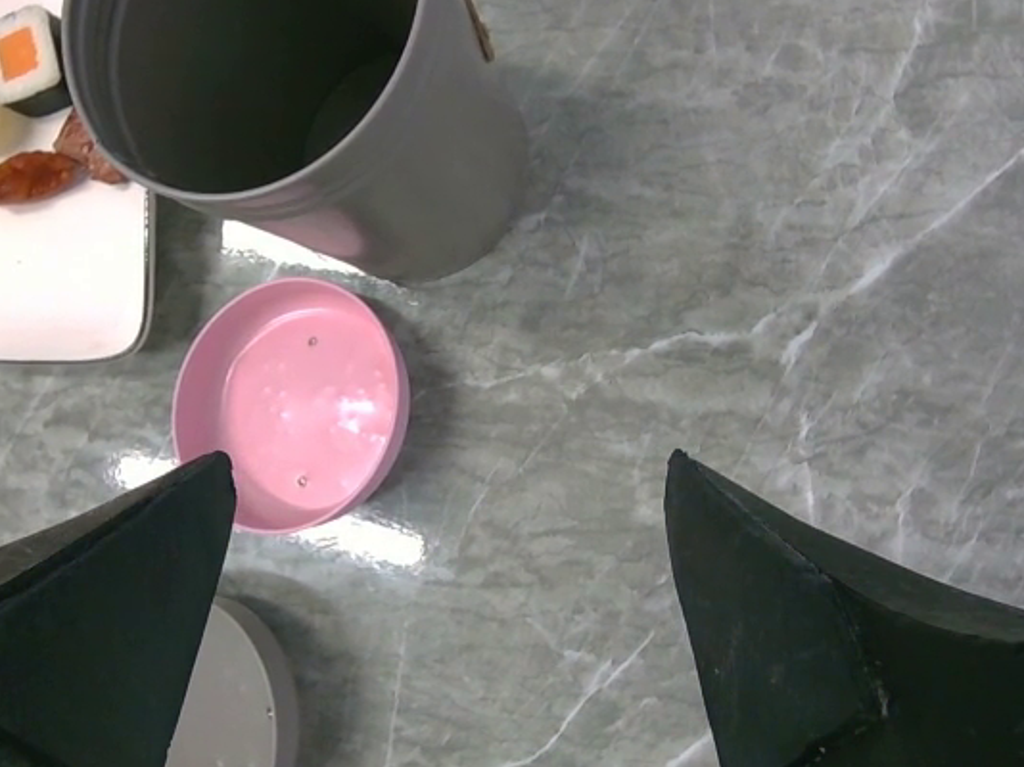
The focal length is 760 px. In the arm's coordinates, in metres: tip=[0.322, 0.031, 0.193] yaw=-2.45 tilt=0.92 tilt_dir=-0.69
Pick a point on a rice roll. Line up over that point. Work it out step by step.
Rice roll: at (20, 46)
Spot straight below the gripper: (563, 432)
Error right in the picture ≈ -0.251 m
Error up in the picture ≈ 0.181 m
Picture right, in the arm's axes = (cos(yaw), sin(yaw)) = (cos(-2.45), sin(-2.45)) = (-0.770, -0.638)
Picture up, in the arm's axes = (-sin(yaw), cos(yaw)) = (0.638, -0.770)
Move = error right × picture right + error up × picture up = -0.251 × (-0.770, -0.638) + 0.181 × (0.638, -0.770) = (0.309, 0.021) m
New position = tip + move = (0.322, 0.031) + (0.309, 0.021) = (0.631, 0.052) m
Length of the move = √(0.309² + 0.021²) = 0.310 m
Already lined up (within 0.02 m)? 0.310 ≥ 0.02, so no
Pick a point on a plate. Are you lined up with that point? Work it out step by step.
Plate: at (37, 282)
Spot straight below the gripper: (563, 432)
Error right in the picture ≈ -0.260 m
Error up in the picture ≈ 0.073 m
Picture right, in the arm's axes = (cos(yaw), sin(yaw)) = (cos(-2.45), sin(-2.45)) = (-0.770, -0.638)
Picture up, in the arm's axes = (-sin(yaw), cos(yaw)) = (0.638, -0.770)
Move = error right × picture right + error up × picture up = -0.260 × (-0.770, -0.638) + 0.073 × (0.638, -0.770) = (0.247, 0.110) m
New position = tip + move = (0.322, 0.031) + (0.247, 0.110) = (0.569, 0.141) m
Length of the move = √(0.247² + 0.110²) = 0.270 m
Lined up (within 0.02 m)? 0.270 ≥ 0.02, so no
